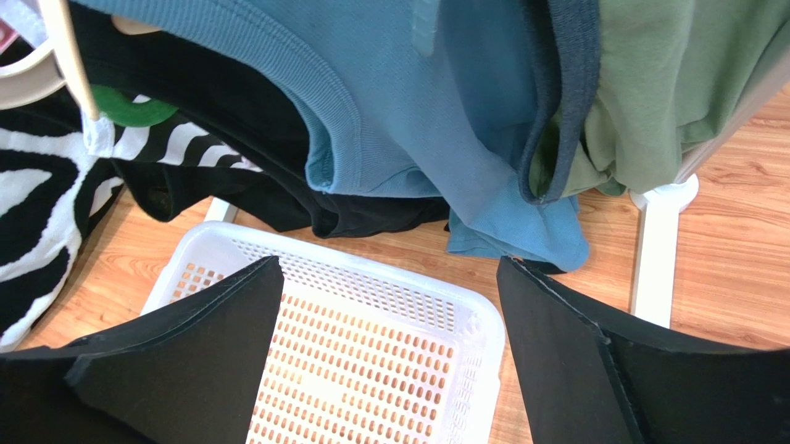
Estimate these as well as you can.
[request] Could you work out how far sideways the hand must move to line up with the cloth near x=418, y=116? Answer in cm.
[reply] 1.6 cm right, approximately.
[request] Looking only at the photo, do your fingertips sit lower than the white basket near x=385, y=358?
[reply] No.
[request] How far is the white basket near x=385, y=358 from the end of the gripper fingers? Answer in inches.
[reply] 12.6 in from the fingertips.
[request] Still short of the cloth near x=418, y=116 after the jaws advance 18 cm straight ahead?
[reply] no
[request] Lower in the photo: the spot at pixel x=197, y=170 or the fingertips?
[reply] In the photo, the fingertips appear lower than the spot at pixel x=197, y=170.
